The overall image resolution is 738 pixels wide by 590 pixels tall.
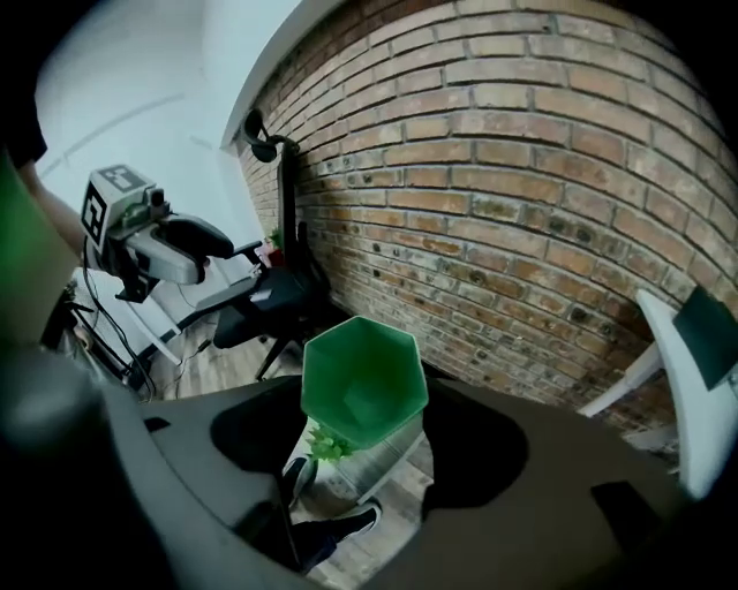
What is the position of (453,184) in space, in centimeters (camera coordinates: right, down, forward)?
(20.3, -25.2, 34.5)

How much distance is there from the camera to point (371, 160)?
448 mm

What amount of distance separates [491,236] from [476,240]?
0.038 m

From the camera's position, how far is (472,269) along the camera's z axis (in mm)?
425

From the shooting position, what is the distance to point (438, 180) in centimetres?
36.3

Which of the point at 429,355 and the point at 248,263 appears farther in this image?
the point at 248,263

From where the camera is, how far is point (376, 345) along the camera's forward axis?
3.96 inches

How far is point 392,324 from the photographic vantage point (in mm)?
836

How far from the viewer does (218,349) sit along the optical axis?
3.713ft

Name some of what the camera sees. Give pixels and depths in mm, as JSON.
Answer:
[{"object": "cup", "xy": [363, 382], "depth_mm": 100}]

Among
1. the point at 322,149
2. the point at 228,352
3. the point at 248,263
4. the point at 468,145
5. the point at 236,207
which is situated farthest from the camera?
the point at 248,263

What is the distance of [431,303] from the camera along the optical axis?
59.2cm

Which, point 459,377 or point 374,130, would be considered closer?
point 374,130

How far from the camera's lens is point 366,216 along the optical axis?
1.921 ft

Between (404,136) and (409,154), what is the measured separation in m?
0.051

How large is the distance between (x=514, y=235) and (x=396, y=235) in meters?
0.336

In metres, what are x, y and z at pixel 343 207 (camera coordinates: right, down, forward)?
(-0.092, -0.333, 0.642)

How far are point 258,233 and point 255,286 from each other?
1.442 m
